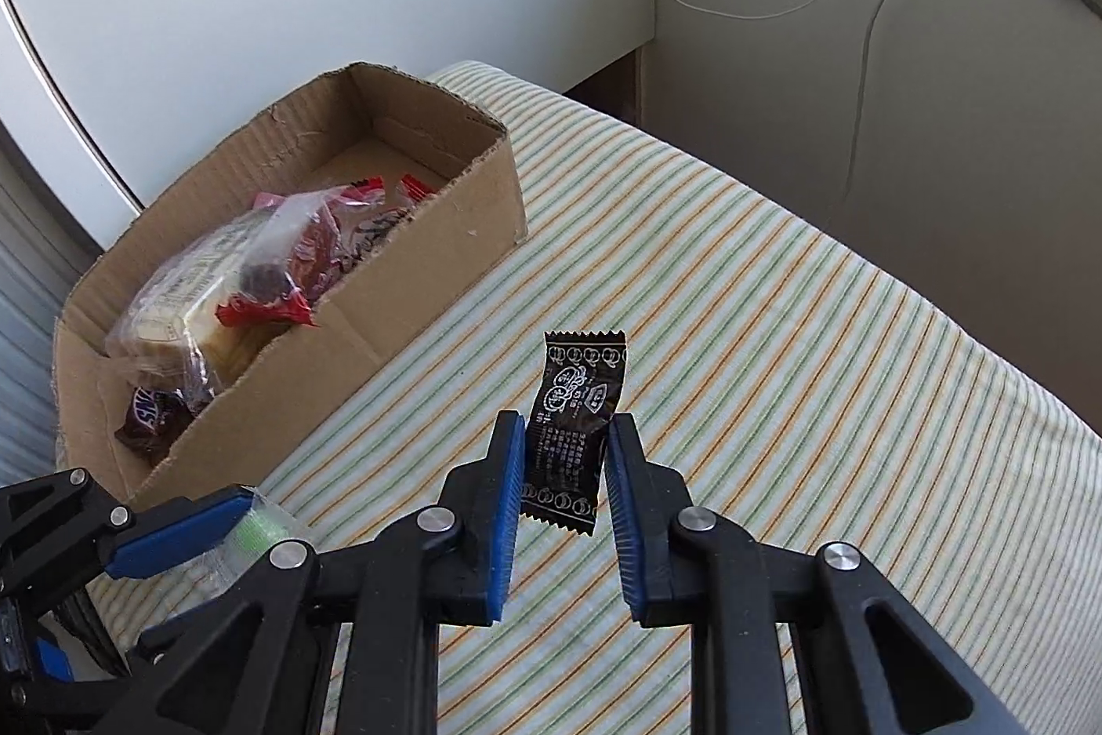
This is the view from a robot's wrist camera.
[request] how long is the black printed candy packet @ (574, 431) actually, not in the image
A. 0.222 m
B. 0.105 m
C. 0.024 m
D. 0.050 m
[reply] D.
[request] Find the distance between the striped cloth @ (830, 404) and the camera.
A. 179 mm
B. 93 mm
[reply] A.
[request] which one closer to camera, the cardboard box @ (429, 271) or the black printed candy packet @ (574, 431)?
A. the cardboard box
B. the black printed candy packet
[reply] B.
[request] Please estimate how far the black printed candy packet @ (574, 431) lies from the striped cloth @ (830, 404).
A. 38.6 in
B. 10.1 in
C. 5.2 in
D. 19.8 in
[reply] C.
